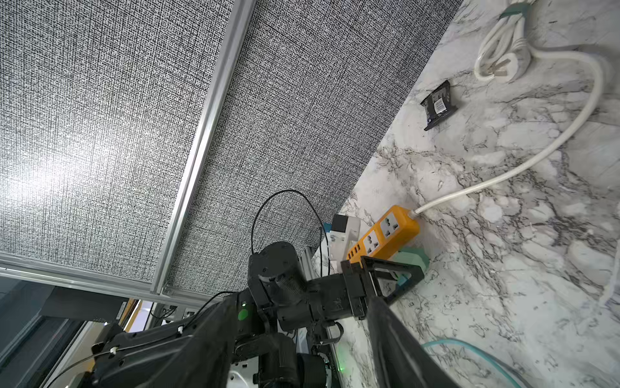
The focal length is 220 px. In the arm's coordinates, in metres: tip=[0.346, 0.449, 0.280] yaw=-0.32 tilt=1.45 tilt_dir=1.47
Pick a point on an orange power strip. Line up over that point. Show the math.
Orange power strip: pixel (386, 233)
Spot straight below the gripper: (584, 386)
Gap right in the picture ≈ -0.109 m
Gap up in the picture ≈ 0.205 m
Picture right, in the arm's axes = (cos(yaw), sin(yaw)) = (cos(-0.32), sin(-0.32)) = (0.949, -0.315)
Picture up, in the arm's axes = (-sin(yaw), cos(yaw)) = (0.315, 0.949)
Move = gap right × picture right + gap up × picture up = -0.109 × (0.949, -0.315) + 0.205 × (0.315, 0.949) = (-0.039, 0.229) m
New position = tip + move = (0.346, 0.449) + (-0.039, 0.229) = (0.307, 0.678) m
Distance to move = √((-0.039)² + 0.229²) = 0.232 m
Lined up already (within 0.02 m)? 0.232 ≥ 0.02, so no
